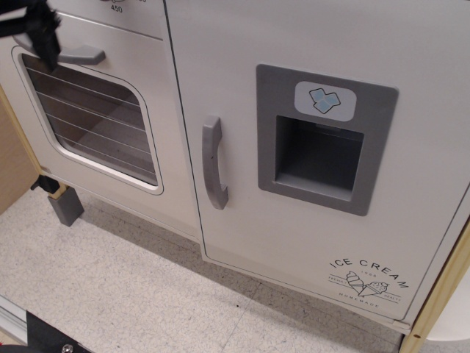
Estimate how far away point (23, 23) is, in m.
0.34
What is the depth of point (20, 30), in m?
0.35
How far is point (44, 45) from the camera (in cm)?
35.1
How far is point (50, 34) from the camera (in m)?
0.35
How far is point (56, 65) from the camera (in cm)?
37.3
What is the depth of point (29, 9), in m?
0.34
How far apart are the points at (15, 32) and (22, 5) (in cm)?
3.1
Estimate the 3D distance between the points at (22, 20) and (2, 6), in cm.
1.9
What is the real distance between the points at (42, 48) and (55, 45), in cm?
3.0
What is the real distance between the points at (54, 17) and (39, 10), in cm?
1.1
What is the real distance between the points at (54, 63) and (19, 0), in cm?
5.5
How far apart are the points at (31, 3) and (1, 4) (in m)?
0.02
